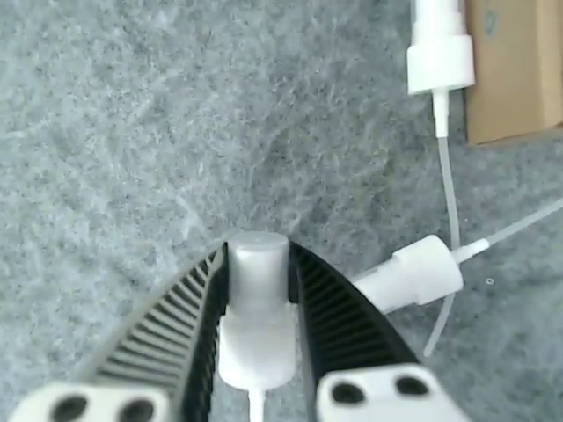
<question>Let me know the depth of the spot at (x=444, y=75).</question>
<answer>0.144 m</answer>
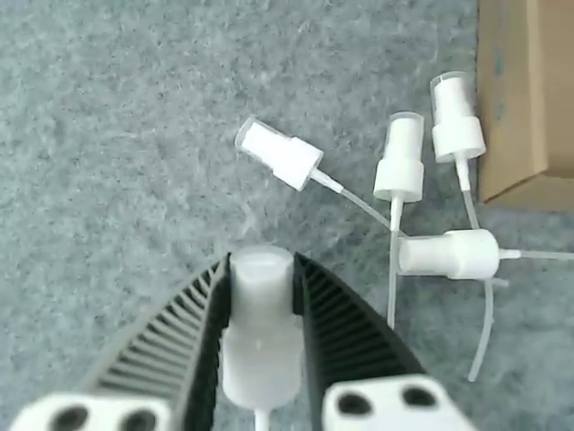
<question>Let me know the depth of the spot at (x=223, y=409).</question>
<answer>0.187 m</answer>
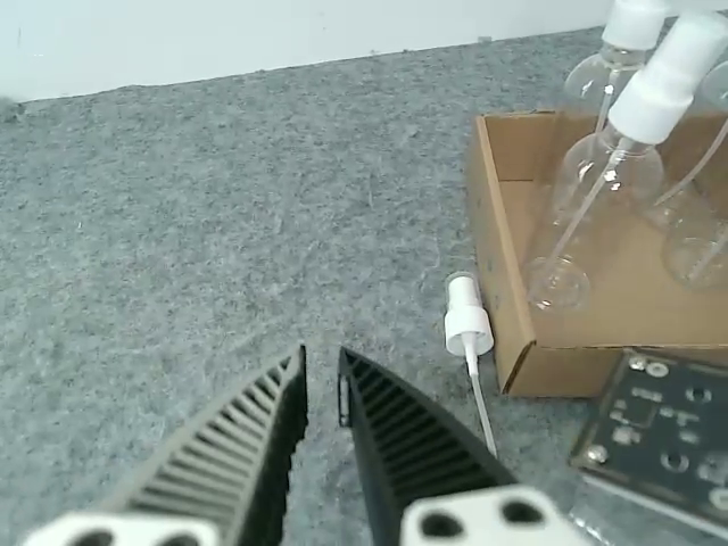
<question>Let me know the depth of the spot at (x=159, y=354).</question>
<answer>0.272 m</answer>
